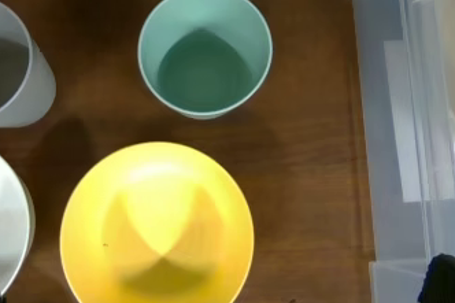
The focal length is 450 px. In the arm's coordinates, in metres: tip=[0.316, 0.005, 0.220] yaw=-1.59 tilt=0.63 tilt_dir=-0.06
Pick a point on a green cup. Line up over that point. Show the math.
Green cup: pixel (204, 39)
Where the gripper would land: (204, 226)
Offset right in the image ≈ -0.001 m
Offset up in the image ≈ 0.135 m
Image right, in the arm's axes = (cos(yaw), sin(yaw)) = (cos(-1.59), sin(-1.59)) = (-0.019, -1.000)
Image up, in the arm's axes = (-sin(yaw), cos(yaw)) = (1.000, -0.019)
Move = offset right · image right + offset up · image up = -0.001 · (-0.019, -1.000) + 0.135 · (1.000, -0.019) = (0.135, -0.002) m
Goal = tip + move = (0.316, 0.005) + (0.135, -0.002) = (0.451, 0.003) m
Length of the move = √(0.135² + (-0.002)²) = 0.135 m
Lined up before the move (within 0.02 m)? 0.135 ≥ 0.02, so no
